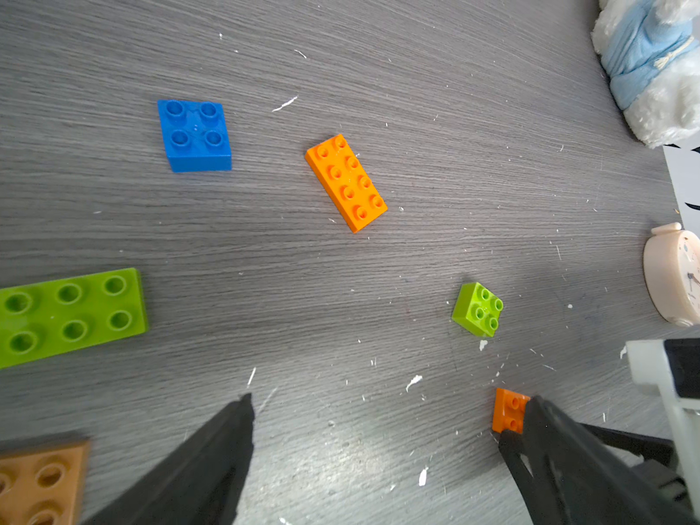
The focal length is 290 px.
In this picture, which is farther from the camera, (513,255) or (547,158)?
(547,158)

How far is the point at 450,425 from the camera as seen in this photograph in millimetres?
222

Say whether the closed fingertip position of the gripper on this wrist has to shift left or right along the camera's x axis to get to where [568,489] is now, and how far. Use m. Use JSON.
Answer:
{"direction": "right", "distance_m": 0.046}

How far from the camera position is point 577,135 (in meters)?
0.369

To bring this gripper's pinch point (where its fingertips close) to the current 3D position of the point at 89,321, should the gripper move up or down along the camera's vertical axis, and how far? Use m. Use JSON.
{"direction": "up", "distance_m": 0.022}

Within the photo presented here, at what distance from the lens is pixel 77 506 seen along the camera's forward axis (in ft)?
0.484

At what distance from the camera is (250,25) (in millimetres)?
219

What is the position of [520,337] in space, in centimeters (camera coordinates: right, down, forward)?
(16.4, 6.7, 26.5)

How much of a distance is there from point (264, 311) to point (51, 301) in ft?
0.301

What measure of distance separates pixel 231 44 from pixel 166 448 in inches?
9.28

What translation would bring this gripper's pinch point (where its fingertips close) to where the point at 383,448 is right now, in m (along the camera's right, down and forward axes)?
(0.013, 0.070, 0.105)

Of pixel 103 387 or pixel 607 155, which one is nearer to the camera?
pixel 103 387

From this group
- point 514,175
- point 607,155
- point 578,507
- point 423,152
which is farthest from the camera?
point 607,155

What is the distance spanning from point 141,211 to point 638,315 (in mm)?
537

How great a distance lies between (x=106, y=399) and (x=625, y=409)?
46.6 cm

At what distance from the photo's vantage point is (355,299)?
8.34 inches

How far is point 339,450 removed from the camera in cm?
19.1

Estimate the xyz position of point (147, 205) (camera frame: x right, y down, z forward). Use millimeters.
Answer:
(-112, -30, 178)

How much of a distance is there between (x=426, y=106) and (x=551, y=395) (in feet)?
0.943

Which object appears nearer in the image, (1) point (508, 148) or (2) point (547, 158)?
(1) point (508, 148)

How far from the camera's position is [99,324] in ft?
0.506

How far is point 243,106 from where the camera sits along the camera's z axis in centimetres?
20.7

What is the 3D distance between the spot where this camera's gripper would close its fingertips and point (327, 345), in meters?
0.107

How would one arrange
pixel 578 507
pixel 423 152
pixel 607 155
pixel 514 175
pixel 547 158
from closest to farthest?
pixel 578 507
pixel 423 152
pixel 514 175
pixel 547 158
pixel 607 155

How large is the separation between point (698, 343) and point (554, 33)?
17.99 inches

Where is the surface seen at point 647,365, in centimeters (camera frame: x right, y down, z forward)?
(17.8, 5.8, 15.7)

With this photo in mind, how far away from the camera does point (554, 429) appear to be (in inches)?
2.96
